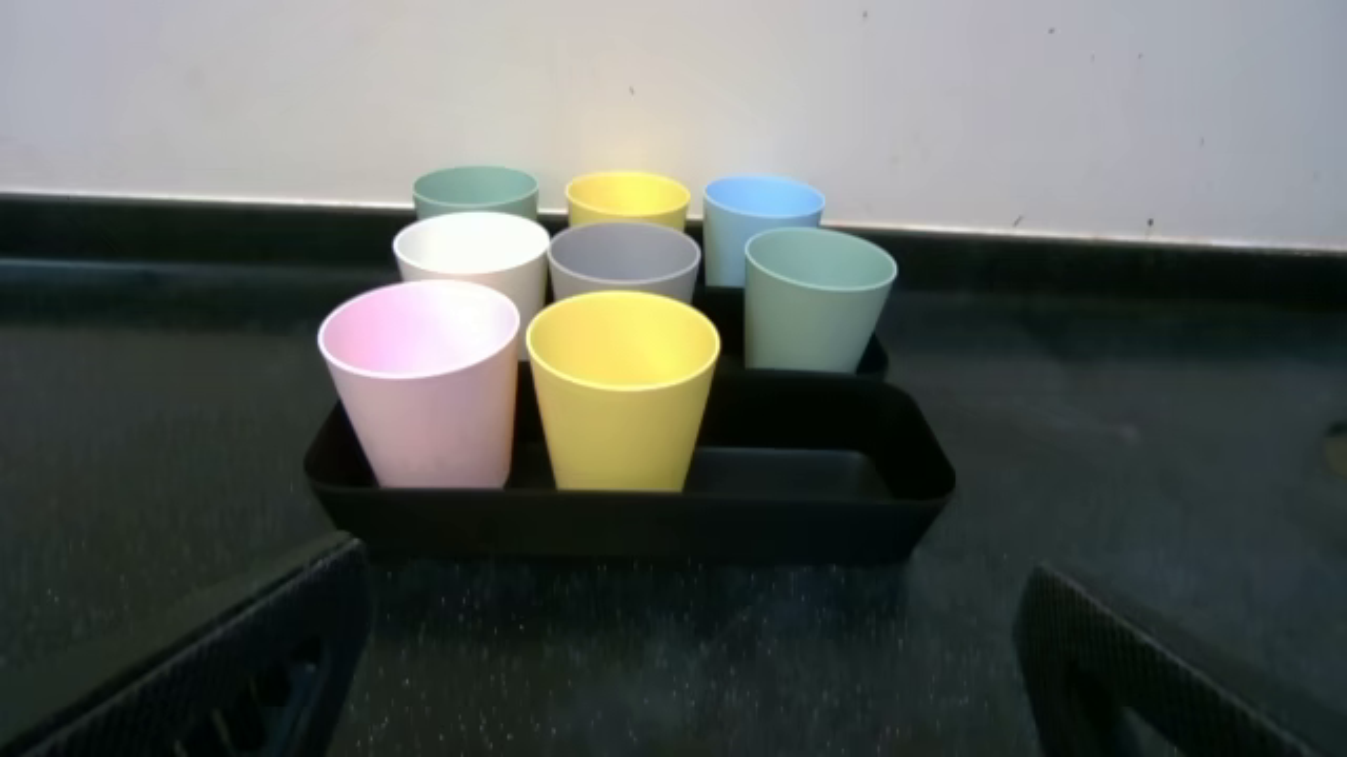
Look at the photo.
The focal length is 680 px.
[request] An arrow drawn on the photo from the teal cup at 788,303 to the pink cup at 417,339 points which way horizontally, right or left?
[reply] left
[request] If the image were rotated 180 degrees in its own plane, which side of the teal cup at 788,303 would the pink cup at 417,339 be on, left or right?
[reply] right
